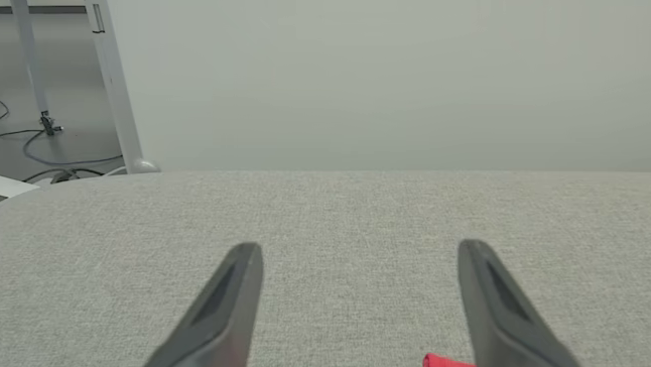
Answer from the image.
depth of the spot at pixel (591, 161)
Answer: 60.1 centimetres
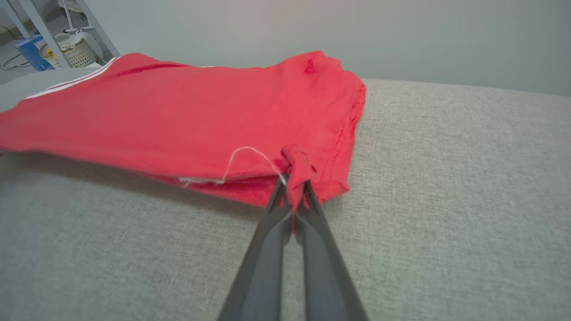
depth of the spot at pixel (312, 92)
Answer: 21.0 centimetres
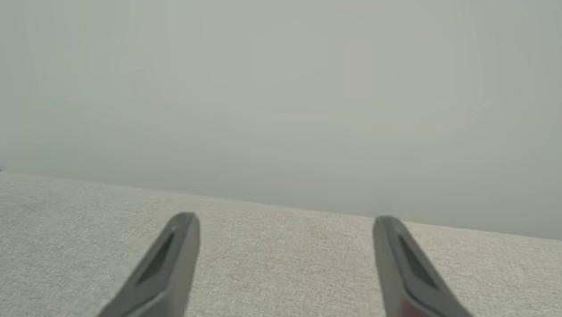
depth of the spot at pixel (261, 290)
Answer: 31.9 centimetres
